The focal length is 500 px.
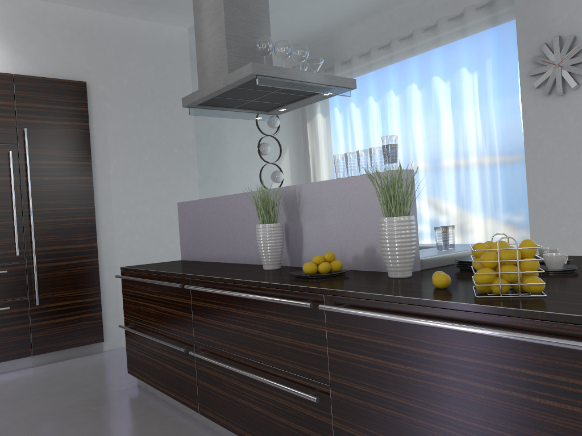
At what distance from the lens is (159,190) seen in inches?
200

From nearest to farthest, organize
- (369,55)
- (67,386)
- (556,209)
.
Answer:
(67,386) → (556,209) → (369,55)

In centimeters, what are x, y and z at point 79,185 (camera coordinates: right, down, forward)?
(-191, -30, 456)

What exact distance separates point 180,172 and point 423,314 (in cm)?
409

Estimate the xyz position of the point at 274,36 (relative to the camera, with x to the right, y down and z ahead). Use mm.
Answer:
(-212, -2372, 6583)

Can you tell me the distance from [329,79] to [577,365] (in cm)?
271

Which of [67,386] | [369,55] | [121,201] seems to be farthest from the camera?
[369,55]

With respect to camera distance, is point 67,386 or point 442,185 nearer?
point 67,386

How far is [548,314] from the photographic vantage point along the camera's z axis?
1.22m

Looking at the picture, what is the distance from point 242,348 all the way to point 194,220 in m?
1.54

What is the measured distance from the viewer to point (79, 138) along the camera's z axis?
4569 mm

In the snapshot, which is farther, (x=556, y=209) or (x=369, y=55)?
(x=369, y=55)

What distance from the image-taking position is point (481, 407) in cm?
138

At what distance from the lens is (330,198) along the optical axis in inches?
99.0

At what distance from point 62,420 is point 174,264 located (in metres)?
1.15

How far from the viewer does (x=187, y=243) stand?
12.5 feet

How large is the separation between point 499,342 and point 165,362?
2253mm

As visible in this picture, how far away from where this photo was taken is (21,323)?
4.22 metres

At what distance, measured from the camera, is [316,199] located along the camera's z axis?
2.60 m

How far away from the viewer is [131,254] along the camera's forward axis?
16.0ft

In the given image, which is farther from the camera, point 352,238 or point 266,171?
point 266,171

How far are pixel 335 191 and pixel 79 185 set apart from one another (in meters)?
2.97

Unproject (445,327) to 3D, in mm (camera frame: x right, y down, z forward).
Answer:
(430, 304, 1398)
